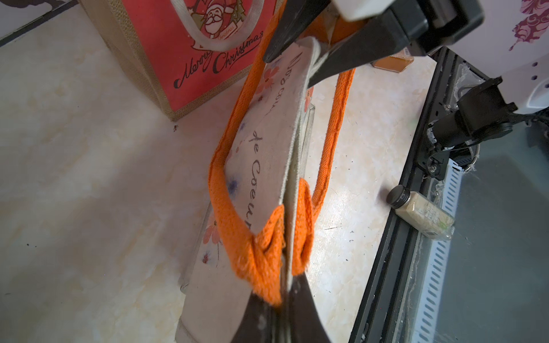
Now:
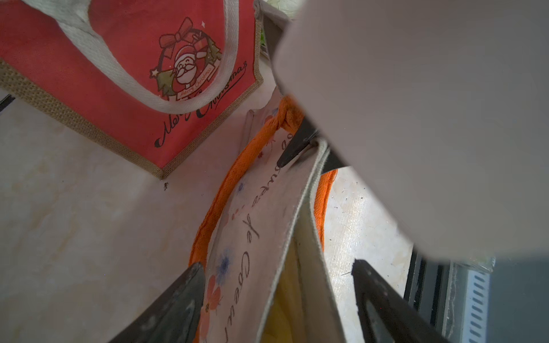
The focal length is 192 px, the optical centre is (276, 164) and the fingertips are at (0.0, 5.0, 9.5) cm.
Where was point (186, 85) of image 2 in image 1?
[210, 35]
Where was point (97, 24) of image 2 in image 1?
out of view
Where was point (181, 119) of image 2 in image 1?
[200, 68]
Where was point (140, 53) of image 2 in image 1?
out of view
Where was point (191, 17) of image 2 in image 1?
out of view
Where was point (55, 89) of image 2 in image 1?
out of view
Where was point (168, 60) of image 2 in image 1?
[202, 4]
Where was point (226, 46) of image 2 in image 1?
[252, 3]
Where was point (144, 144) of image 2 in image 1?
[167, 79]
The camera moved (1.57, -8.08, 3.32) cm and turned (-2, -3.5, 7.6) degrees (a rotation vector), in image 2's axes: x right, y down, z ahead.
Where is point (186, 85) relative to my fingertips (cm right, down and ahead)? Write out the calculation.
Match in image 1: (210, 35)
Lens distortion: small, but non-square pixels can throw off triangulation
Depth by eye ≈ 26.1 cm
Right of the camera ≈ -12.3 cm
Down from the camera ≈ -10.0 cm
From the fingertips = (right, down, depth) - fingertips = (-12.3, -10.0, 26.1) - (0.0, 5.0, 9.5) = (-12.3, -15.0, 16.6) cm
Between the fingers? no
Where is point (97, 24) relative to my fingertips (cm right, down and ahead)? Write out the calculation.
Match in image 1: out of view, so can't triangulate
Depth by eye ≈ 13.2 cm
Right of the camera ≈ -12.4 cm
Down from the camera ≈ -9.0 cm
From the fingertips = (right, down, depth) - fingertips = (-12.4, -9.0, 13.2) - (0.0, 5.0, 9.5) = (-12.4, -14.0, 3.7) cm
Between the fingers? no
